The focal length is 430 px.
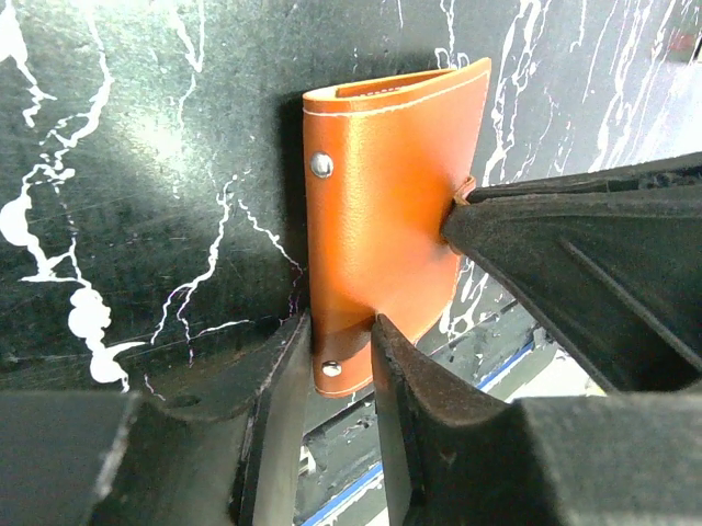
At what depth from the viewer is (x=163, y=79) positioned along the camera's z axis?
0.088 m

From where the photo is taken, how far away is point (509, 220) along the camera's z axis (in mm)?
131

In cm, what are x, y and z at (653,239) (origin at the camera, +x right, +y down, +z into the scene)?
(8.0, -0.7, 11.0)

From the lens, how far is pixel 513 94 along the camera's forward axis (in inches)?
7.17

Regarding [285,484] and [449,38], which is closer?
[285,484]

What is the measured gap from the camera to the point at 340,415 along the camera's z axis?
0.203 metres

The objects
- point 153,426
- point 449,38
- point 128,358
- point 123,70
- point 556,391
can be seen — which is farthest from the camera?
point 556,391

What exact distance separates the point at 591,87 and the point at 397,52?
0.538 ft

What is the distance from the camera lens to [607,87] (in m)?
0.248

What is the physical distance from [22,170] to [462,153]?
12.1 centimetres

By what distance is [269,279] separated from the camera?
0.132 m

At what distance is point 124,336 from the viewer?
0.106 meters

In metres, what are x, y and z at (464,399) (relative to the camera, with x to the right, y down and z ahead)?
(0.021, 0.023, 0.075)

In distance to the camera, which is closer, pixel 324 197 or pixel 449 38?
pixel 324 197

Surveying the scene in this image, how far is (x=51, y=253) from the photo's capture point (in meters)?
0.087

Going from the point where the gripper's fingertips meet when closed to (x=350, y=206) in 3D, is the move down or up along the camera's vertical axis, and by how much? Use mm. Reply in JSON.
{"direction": "up", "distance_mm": 35}

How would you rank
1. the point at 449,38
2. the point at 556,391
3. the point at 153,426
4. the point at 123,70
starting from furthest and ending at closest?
the point at 556,391
the point at 449,38
the point at 123,70
the point at 153,426

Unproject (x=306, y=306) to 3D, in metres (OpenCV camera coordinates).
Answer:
(-0.013, 0.014, 0.148)

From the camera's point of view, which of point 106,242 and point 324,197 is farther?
point 324,197

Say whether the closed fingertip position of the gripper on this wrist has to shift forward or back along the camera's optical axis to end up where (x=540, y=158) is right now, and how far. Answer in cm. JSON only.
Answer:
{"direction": "forward", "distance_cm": 7.8}

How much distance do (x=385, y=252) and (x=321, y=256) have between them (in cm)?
2.1

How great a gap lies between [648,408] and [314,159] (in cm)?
9.0

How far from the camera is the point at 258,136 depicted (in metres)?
0.108

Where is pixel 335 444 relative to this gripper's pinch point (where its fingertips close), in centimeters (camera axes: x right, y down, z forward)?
(-0.2, 6.9, 6.2)

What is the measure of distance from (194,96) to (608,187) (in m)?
0.117

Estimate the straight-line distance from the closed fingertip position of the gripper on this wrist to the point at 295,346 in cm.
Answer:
4.1

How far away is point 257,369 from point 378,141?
0.063 m
